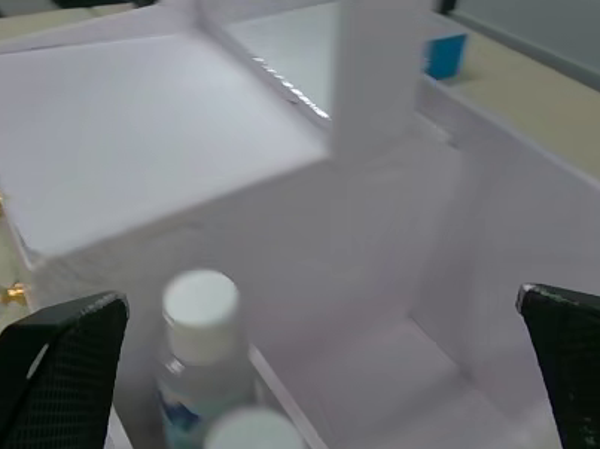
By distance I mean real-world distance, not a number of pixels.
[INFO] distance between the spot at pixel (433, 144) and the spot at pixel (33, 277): 161mm
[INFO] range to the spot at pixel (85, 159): 212mm
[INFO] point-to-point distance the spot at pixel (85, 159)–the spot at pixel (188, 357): 89mm
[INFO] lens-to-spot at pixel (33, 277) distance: 173mm
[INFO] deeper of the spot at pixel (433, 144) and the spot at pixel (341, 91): the spot at pixel (433, 144)
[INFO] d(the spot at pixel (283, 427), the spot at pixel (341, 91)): 112mm
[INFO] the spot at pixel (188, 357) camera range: 169mm
